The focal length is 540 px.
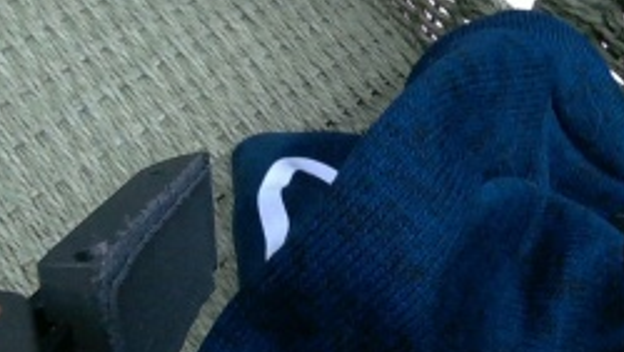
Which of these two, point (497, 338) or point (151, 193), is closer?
point (151, 193)

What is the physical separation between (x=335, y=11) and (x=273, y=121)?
0.238 feet

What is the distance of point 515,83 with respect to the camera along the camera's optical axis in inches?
5.70

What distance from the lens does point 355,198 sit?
0.128 meters

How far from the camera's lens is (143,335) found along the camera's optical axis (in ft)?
0.252

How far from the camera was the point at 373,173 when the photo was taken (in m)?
0.130

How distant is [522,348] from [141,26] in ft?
0.782

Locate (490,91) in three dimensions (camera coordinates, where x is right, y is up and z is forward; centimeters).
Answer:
(4.8, 2.3, 14.1)

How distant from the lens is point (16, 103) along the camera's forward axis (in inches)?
10.58

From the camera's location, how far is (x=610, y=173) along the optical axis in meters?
0.159

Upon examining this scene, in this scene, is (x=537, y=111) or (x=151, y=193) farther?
(x=537, y=111)

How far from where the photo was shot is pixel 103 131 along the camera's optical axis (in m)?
0.263

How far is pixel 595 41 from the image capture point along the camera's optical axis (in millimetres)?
178

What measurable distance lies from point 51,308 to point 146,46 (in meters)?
0.231

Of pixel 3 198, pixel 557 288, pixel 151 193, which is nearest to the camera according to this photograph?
pixel 151 193

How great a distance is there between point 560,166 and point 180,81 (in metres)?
0.185

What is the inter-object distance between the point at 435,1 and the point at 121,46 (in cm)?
15.7

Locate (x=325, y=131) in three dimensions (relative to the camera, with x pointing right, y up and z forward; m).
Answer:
(0.007, 0.022, 0.261)

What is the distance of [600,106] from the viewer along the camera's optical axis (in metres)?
0.156

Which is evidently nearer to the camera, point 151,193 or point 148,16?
point 151,193

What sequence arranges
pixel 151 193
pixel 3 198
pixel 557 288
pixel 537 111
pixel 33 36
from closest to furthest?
pixel 151 193 → pixel 557 288 → pixel 537 111 → pixel 3 198 → pixel 33 36

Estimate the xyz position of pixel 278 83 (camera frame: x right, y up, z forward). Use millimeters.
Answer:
(-16, 46, 271)
